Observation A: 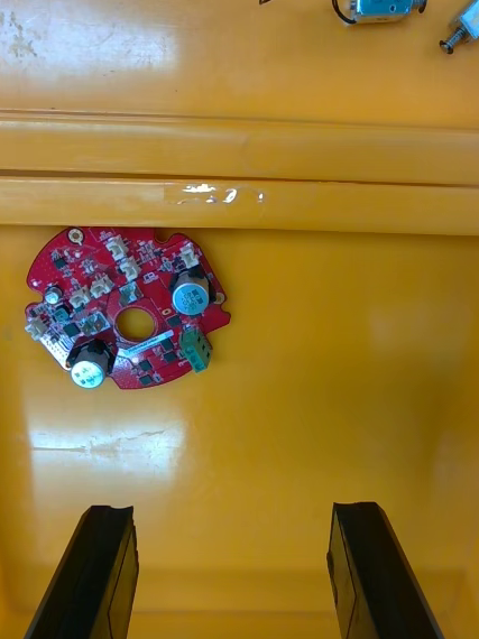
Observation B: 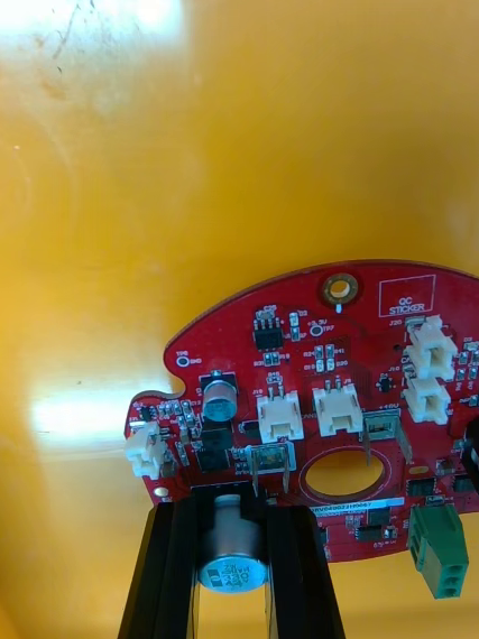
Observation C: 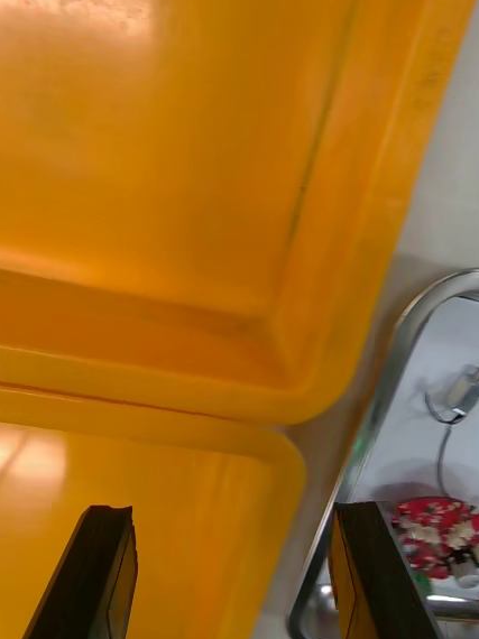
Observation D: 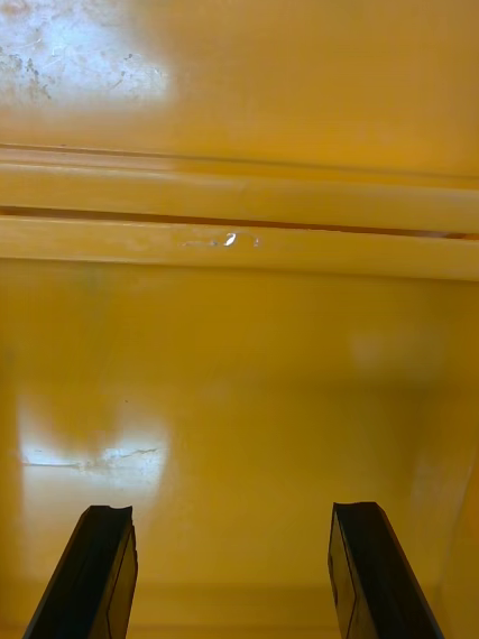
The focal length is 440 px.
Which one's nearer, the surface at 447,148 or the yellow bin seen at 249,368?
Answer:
the surface at 447,148
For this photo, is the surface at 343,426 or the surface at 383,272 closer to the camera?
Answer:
the surface at 383,272
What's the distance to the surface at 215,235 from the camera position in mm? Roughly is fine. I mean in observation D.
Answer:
roughly 153 millimetres
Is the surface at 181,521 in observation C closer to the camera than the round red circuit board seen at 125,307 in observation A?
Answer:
no
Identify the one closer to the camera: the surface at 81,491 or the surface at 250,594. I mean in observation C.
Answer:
the surface at 250,594
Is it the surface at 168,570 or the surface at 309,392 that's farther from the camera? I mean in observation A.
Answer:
the surface at 168,570
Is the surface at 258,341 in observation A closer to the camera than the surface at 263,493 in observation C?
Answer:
no
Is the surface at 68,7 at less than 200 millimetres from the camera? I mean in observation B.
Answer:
yes
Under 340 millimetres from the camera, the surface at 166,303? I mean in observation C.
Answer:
yes
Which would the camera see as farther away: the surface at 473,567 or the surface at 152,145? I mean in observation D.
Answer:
the surface at 473,567
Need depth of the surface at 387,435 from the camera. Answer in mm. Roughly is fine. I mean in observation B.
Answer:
roughly 110 millimetres
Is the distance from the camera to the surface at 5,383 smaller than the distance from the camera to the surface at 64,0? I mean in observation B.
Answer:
no
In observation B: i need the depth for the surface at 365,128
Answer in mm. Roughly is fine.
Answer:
roughly 87 millimetres
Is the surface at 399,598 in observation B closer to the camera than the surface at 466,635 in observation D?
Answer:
yes
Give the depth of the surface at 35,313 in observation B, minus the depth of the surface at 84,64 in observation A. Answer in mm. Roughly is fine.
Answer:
-74 millimetres
